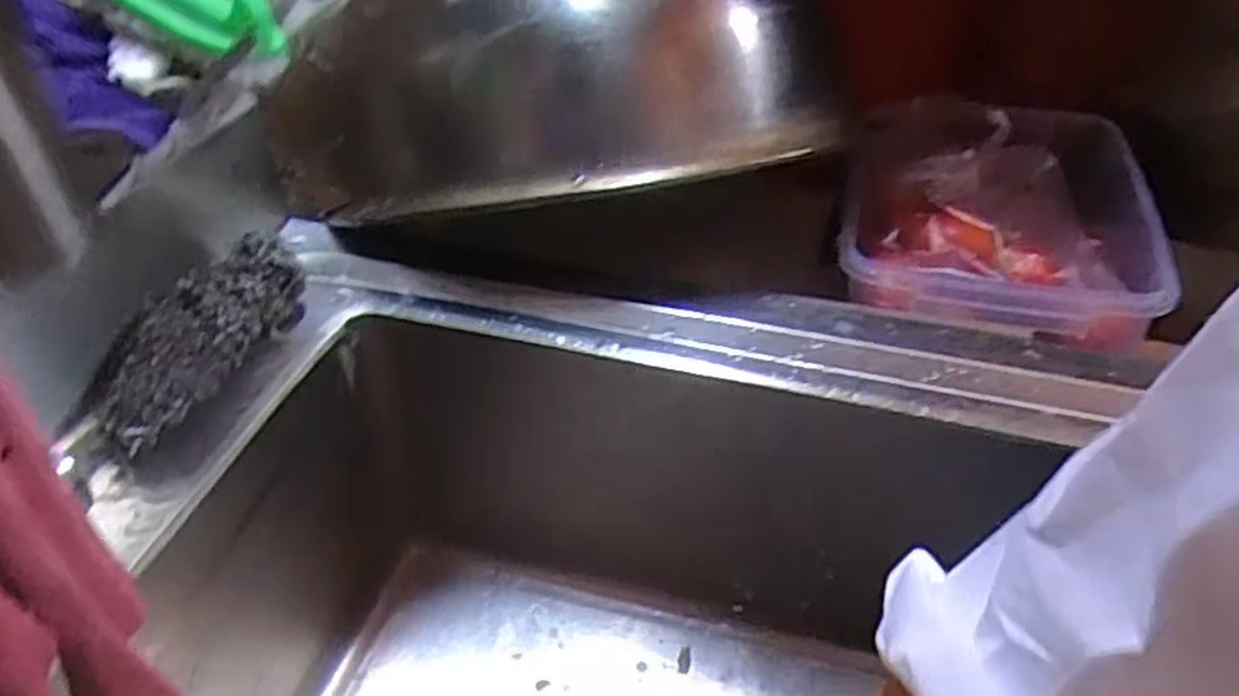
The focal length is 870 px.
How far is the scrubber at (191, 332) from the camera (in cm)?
50.9
